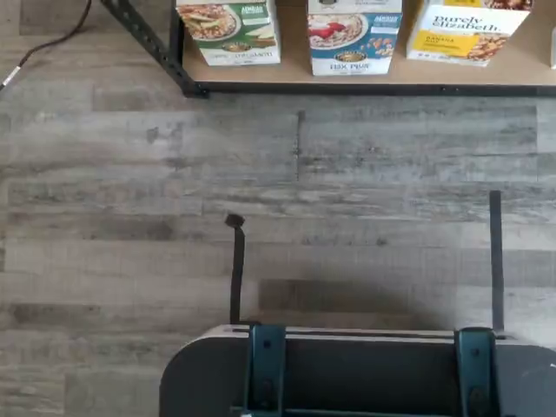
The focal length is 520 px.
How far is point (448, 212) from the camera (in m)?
0.941
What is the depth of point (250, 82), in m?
0.915
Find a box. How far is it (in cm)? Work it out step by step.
Location: (352, 32)
Edge pixels: (309, 37), (396, 37)
Span in pixels = 396 - 309 = 87 px
Real span ≈ 12.4 cm
Distance = focal length × real span / span in pixels = 520 × 12.4 / 87 = 74.1 cm
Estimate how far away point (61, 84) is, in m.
1.036
